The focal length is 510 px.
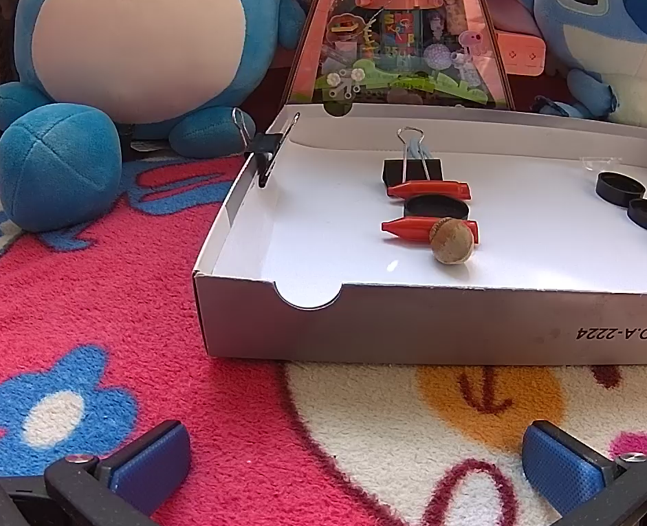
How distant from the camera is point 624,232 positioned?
10.15 inches

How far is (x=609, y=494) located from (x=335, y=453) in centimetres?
9.0

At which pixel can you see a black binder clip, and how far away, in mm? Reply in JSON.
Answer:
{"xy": [412, 168], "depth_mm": 287}

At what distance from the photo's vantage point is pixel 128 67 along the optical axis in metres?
0.30

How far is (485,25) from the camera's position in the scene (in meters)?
0.32

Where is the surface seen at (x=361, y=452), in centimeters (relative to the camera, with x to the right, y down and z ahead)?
(1.1, 5.6, 14.5)

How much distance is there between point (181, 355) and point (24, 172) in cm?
14.8

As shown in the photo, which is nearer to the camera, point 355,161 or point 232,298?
point 232,298

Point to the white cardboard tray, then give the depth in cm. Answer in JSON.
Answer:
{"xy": [500, 335], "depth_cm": 16.3}

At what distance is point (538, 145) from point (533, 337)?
231mm

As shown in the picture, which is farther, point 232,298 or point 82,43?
point 82,43

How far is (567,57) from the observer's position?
0.35 metres

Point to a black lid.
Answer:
[435, 206]

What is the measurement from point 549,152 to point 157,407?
31.6cm

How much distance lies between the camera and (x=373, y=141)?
356 millimetres

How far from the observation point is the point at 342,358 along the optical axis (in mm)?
173

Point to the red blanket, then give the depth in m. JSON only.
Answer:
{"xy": [19, 298], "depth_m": 0.212}

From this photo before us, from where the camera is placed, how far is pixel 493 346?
0.17 metres

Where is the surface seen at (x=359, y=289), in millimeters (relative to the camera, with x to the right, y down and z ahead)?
(11, 8, 156)

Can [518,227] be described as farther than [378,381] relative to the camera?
Yes

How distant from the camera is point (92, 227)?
264mm

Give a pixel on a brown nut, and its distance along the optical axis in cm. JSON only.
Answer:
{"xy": [452, 240], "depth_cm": 21.6}
